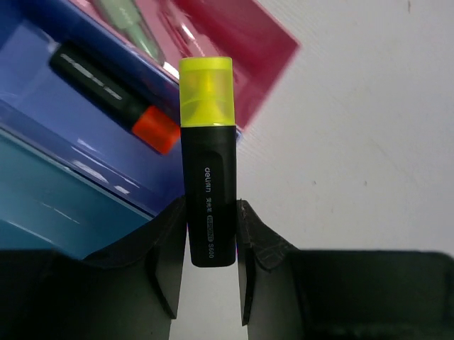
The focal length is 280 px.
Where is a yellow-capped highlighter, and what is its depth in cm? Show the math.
Location: (207, 109)
Edge pixels: (206, 57), (212, 266)
Span in pixels = √((212 - 206)² + (266 - 57)²) = 209 px
True span ≈ 9.8 cm
Depth = focal length × true span / span in pixels = 280 × 9.8 / 209 = 13.1 cm
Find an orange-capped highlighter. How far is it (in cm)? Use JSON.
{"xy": [84, 74], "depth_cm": 19.8}
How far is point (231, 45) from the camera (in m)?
0.236
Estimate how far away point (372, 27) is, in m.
0.292
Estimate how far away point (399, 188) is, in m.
0.332
